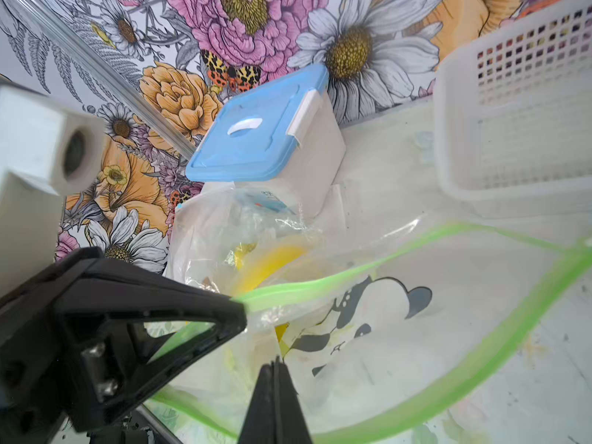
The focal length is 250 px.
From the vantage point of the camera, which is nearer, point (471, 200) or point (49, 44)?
point (471, 200)

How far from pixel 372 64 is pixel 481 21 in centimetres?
17.9

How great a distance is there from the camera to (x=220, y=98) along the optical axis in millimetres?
711

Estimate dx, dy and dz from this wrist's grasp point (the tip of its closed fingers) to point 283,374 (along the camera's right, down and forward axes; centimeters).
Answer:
(0.3, -0.6, -1.0)

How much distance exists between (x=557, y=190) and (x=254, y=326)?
31.6 centimetres

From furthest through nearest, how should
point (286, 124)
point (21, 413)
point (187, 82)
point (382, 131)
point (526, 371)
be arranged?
1. point (187, 82)
2. point (382, 131)
3. point (286, 124)
4. point (526, 371)
5. point (21, 413)

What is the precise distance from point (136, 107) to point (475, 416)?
0.987 m

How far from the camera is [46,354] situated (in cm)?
8.6

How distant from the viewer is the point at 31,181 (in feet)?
0.270

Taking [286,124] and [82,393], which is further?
[286,124]

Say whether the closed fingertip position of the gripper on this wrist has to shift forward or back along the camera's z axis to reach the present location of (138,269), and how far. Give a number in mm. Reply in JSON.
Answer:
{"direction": "forward", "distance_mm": 36}

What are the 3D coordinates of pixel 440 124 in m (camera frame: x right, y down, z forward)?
(0.197, -0.125, 0.369)

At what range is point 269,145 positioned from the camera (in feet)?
1.416

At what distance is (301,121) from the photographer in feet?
1.394

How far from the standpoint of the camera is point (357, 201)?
1.650 ft

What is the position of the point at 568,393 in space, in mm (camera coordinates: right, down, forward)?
(264, 156, 261)

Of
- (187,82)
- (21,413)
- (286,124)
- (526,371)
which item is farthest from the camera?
(187,82)

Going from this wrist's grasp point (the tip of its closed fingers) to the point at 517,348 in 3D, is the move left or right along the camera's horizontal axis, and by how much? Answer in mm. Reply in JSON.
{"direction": "right", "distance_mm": 251}

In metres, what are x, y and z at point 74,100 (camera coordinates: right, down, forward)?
(-0.601, -0.306, 0.633)

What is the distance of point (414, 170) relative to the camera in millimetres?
474

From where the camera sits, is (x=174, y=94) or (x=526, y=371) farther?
(x=174, y=94)

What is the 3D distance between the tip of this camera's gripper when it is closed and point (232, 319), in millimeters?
50

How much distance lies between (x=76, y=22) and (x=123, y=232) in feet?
1.680

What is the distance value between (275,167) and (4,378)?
1.190 ft

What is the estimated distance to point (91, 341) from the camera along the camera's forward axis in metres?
0.100

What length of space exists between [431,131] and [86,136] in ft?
1.757

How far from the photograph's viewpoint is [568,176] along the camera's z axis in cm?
34.8
